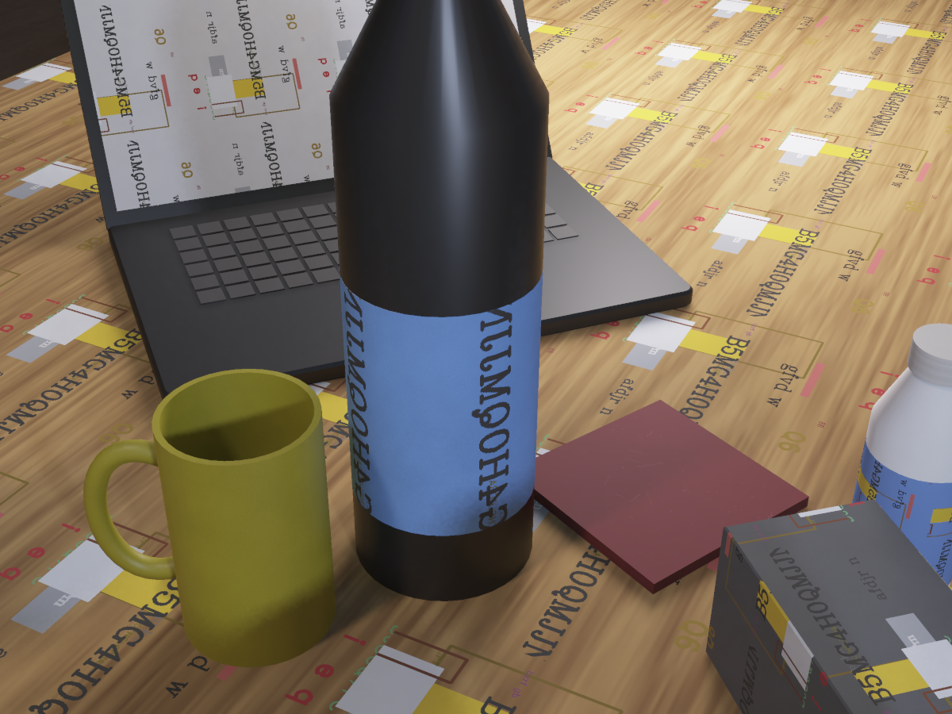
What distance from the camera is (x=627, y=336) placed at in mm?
799

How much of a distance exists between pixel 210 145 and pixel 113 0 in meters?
0.120

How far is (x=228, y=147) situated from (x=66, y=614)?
42.9 cm

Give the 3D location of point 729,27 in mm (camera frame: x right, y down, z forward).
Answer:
(260, -338, 1309)

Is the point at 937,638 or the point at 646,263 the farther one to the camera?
the point at 646,263

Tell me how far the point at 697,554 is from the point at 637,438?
9.6 centimetres

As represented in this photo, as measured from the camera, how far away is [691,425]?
708 millimetres

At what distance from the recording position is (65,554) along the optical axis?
62.6 centimetres

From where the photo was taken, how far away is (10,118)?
1.093 metres

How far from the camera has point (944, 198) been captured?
0.970 m

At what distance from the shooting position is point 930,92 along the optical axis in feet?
3.798

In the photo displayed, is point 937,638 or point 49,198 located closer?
point 937,638

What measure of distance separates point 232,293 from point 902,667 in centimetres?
49.3

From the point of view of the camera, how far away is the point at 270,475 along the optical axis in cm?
51.2

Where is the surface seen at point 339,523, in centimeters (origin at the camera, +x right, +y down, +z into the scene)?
(-6.9, 8.4, 64.6)

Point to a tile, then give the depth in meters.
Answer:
[658, 493], 0.658 meters

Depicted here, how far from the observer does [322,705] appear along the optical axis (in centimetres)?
54.5

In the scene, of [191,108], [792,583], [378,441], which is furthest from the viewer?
[191,108]
